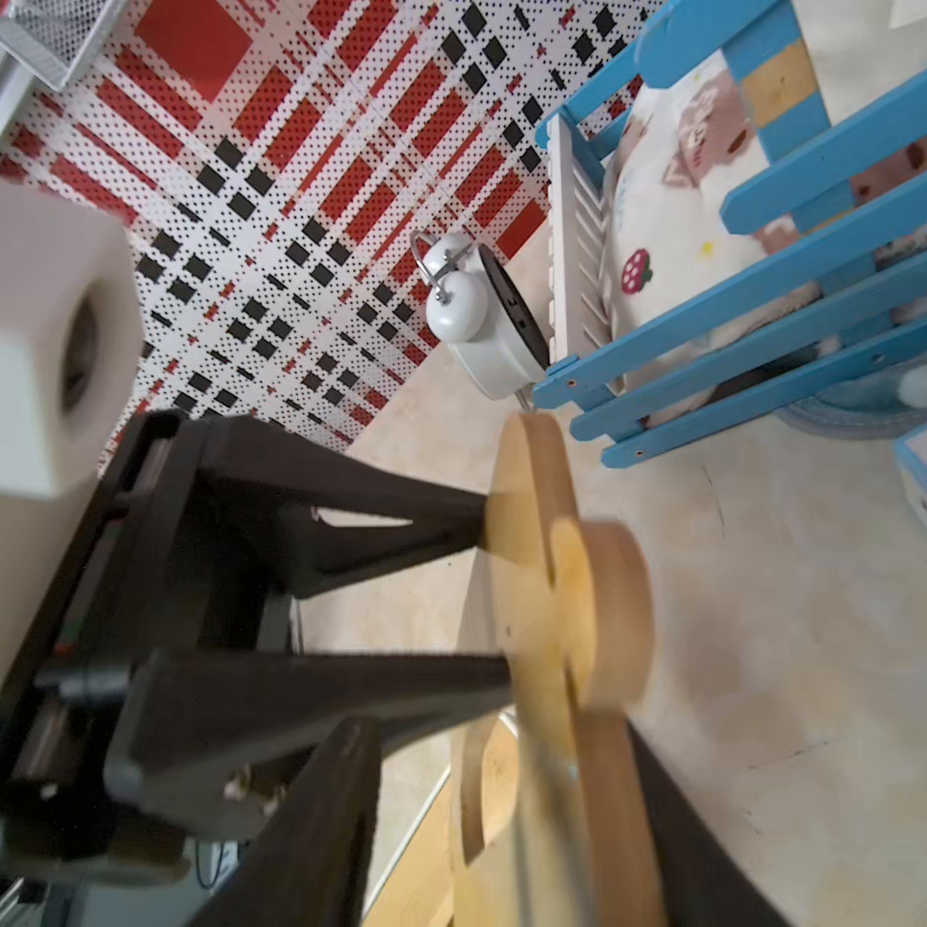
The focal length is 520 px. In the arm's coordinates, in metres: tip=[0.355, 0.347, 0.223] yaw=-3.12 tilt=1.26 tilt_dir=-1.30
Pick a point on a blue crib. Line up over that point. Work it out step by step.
Blue crib: pixel (816, 152)
Going straight down, the gripper lands at: (778, 861)
Gap right in the image ~ 0.116 m
Gap up in the image ~ 0.187 m
Image right, in the arm's axes = (cos(yaw), sin(yaw)) = (cos(-3.12), sin(-3.12)) = (-1.000, -0.022)
Image up, in the arm's axes = (-sin(yaw), cos(yaw)) = (0.022, -1.000)
Move = gap right * image right + gap up * image up = 0.116 * (-1.000, -0.022) + 0.187 * (0.022, -1.000) = (-0.112, -0.190) m
New position = tip + move = (0.355, 0.347) + (-0.112, -0.190) = (0.243, 0.157) m
Length of the move = sqrt((-0.112)**2 + (-0.190)**2) = 0.221 m
Lined up already (within 0.02 m)? 0.221 >= 0.02, so no
